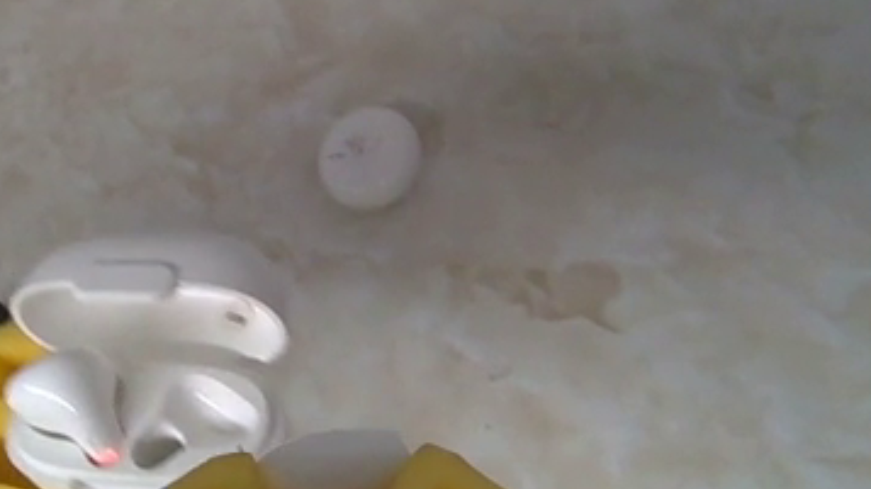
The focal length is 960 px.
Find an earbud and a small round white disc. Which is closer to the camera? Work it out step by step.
Earbud: at (62, 395), depth ≈ 14.1 cm
Small round white disc: at (368, 154), depth ≈ 43.8 cm
Comparison: 14.1 < 43.8
Closer to the camera: earbud
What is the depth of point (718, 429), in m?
0.34
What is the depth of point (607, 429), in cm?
35.8
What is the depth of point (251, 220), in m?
0.48
